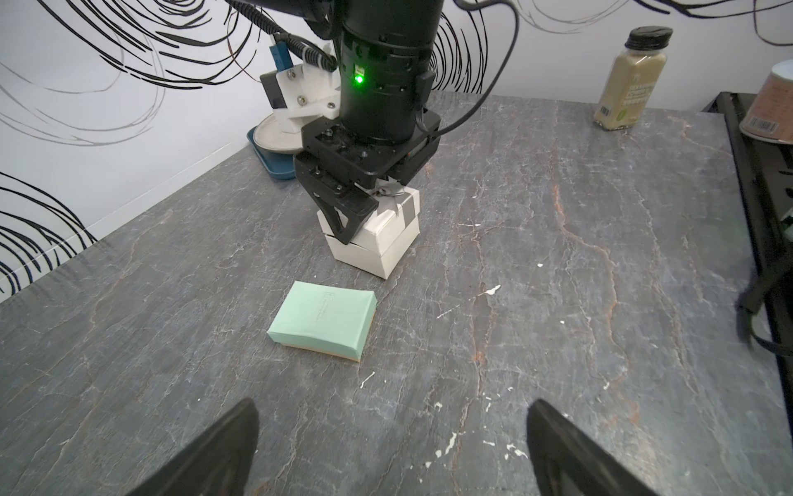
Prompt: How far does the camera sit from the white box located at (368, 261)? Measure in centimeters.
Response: about 27.8 centimeters

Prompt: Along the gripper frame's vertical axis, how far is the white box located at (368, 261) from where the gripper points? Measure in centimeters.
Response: down: 4.8 centimeters

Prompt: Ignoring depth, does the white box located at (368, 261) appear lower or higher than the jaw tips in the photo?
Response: higher

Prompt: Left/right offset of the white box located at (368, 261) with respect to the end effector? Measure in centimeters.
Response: left: 2.5 centimeters

